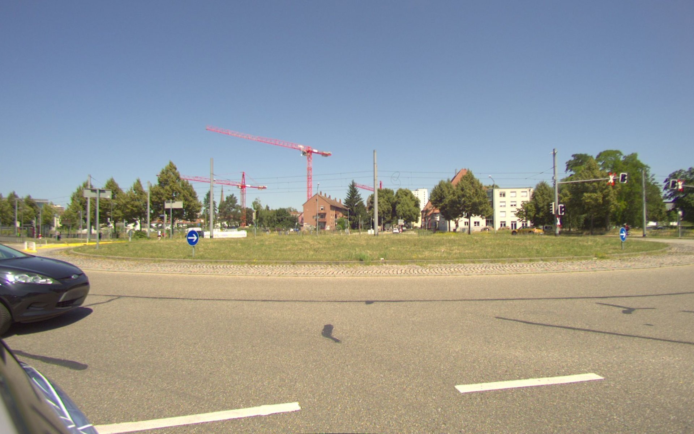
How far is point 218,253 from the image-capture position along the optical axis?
15.2 metres

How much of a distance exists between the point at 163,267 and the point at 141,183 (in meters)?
75.9

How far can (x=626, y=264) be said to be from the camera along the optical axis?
11249mm

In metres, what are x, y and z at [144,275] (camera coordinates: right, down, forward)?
(-5.70, 1.68, 10.43)

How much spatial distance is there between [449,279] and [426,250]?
22.5 feet

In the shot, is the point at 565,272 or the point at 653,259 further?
the point at 653,259

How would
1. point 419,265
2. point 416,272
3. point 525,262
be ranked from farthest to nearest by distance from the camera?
point 525,262 → point 419,265 → point 416,272

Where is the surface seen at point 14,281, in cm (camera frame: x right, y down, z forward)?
(-465, 91, 513)

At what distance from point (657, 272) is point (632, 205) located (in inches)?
2672

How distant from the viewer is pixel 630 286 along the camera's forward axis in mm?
7830

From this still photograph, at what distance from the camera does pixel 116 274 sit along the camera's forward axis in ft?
35.7

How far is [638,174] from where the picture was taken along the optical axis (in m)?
54.7

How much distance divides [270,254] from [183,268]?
12.0 feet

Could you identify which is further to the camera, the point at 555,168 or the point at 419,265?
the point at 555,168

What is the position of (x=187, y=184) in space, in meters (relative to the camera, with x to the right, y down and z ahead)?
(-31.35, -6.10, 73.30)

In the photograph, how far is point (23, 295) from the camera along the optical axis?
514cm

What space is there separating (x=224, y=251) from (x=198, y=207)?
62711mm

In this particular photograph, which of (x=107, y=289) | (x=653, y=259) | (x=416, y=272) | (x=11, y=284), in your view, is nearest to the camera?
(x=11, y=284)

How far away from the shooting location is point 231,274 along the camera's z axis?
10279 mm

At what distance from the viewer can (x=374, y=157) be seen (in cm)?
3615

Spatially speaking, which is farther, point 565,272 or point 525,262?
point 525,262

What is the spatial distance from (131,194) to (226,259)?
74.5 meters

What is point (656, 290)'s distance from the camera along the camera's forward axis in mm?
7390
